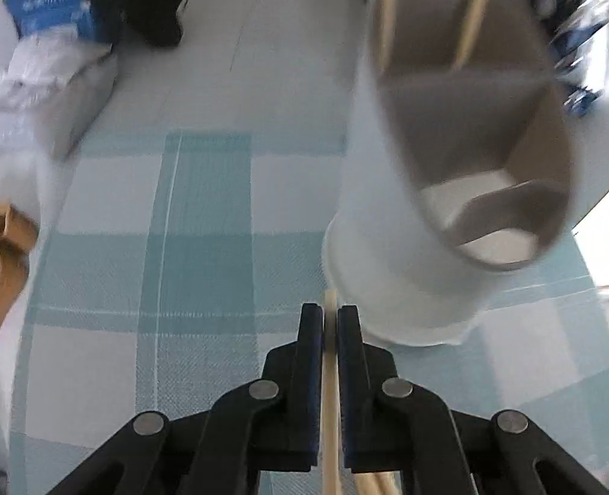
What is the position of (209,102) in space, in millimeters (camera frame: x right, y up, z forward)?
(-272, 401, 955)

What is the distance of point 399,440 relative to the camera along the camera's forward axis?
0.218 feet

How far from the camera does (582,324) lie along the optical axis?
235 mm

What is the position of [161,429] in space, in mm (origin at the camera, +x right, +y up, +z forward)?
(-31, -39, 67)

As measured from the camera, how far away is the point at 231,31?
1194 mm

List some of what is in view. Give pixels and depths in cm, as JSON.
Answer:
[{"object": "pale tiled floor", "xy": [256, 28], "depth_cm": 121.7}]

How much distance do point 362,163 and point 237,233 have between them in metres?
0.13

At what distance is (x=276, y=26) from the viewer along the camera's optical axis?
1247 millimetres

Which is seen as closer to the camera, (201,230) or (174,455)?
(174,455)

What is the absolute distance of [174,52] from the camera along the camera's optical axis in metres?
1.08

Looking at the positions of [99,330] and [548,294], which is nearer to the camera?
[99,330]

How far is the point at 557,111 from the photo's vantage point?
145 mm

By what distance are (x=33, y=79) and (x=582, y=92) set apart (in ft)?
3.97

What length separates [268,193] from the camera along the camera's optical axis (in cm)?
27.1

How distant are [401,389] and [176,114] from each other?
992mm

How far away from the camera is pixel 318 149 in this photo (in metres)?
0.30

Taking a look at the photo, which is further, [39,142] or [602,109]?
[39,142]

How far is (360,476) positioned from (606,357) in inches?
8.85
